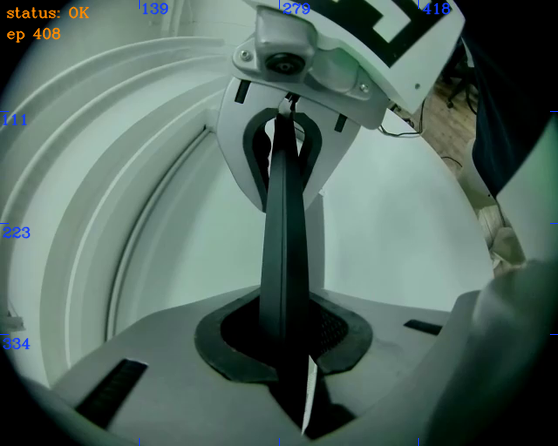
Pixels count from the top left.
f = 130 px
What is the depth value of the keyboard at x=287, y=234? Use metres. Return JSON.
{"value_m": 0.085}
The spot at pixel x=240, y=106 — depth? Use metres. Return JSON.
{"value_m": 0.074}
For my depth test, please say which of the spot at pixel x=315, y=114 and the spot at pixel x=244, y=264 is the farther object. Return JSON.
{"value": "spot at pixel x=244, y=264"}
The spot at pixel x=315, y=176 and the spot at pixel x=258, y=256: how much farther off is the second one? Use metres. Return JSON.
{"value_m": 0.628}
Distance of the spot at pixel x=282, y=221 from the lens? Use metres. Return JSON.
{"value_m": 0.090}
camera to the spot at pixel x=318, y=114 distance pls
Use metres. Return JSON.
{"value_m": 0.077}
